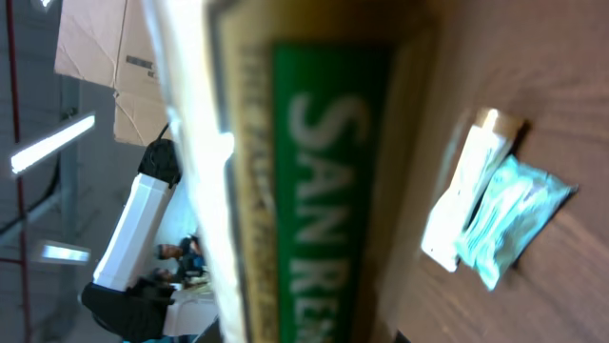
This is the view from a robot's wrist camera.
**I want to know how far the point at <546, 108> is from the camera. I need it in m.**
0.33

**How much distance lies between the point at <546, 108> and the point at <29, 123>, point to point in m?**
4.83

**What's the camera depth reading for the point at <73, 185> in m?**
4.24

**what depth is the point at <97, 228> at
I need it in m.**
4.48

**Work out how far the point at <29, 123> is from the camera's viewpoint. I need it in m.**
3.63

